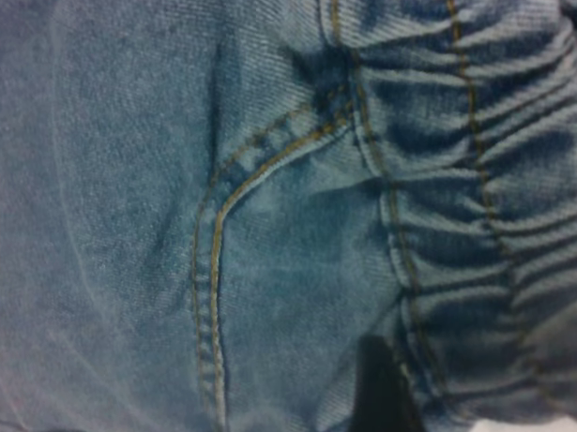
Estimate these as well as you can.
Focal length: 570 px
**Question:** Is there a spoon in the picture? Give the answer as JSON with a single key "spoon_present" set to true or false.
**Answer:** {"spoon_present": false}

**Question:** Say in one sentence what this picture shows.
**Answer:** It is a close-up of blue denim clothing with a curved, double-stitched seam and a gathered waistband on the right, with a dark, blurry shape at the bottom edge.

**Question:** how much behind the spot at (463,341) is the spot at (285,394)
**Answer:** 1.2 inches

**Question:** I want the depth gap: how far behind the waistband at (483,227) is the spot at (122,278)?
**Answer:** 2.2 inches

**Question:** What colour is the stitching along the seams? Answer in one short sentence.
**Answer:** The stitching is orange-gold.

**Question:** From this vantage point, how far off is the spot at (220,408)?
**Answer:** 6.5 inches

